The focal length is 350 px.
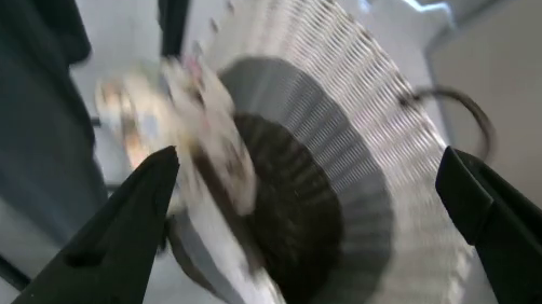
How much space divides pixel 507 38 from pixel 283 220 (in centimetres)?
82.4

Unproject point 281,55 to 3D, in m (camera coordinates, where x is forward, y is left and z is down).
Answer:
(0.586, -0.018, -0.160)

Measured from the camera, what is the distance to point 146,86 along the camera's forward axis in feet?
0.874

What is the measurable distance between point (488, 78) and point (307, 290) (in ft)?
2.733

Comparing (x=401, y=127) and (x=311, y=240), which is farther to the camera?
(x=311, y=240)

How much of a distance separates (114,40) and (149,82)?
0.653 meters

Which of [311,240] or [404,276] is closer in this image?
[404,276]

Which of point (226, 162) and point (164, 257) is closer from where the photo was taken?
point (226, 162)

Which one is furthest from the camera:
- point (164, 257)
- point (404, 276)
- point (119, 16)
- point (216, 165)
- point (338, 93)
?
point (119, 16)

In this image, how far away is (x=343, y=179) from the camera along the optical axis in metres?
0.666

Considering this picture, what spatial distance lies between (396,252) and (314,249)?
0.775 feet

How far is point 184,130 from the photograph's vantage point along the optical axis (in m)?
0.269

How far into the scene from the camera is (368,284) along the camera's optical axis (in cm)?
54.0

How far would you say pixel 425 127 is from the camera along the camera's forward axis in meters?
0.455

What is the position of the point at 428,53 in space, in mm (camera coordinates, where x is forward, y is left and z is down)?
(1209, -550, -345)

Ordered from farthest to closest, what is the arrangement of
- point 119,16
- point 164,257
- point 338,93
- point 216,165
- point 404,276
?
1. point 119,16
2. point 164,257
3. point 338,93
4. point 404,276
5. point 216,165

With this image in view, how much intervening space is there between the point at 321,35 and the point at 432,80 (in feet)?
2.700

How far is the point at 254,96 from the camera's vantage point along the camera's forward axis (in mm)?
671

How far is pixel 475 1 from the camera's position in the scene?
48.38 inches

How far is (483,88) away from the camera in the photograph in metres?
1.029

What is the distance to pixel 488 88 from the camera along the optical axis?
1012 mm

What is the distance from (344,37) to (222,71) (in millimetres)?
190

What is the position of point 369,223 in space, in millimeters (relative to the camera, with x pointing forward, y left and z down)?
(612, -177, 128)
